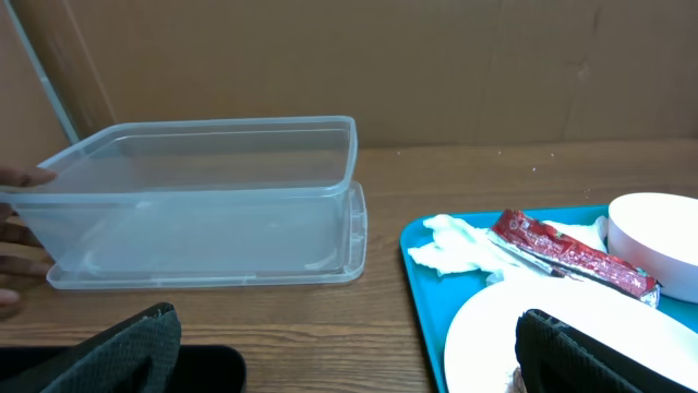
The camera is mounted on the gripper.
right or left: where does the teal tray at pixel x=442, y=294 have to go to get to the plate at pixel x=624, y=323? right
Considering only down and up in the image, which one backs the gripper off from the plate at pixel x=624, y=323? up
